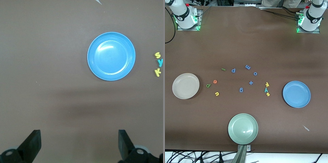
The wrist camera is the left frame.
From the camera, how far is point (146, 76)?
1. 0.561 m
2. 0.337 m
1.
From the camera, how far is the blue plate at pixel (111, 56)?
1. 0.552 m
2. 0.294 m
1.
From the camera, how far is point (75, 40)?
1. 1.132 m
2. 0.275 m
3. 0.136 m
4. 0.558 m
4.
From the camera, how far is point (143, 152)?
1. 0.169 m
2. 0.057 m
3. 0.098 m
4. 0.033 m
3.
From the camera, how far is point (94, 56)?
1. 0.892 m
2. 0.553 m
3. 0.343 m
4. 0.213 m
2.
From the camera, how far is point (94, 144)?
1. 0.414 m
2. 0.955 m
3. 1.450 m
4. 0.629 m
4.
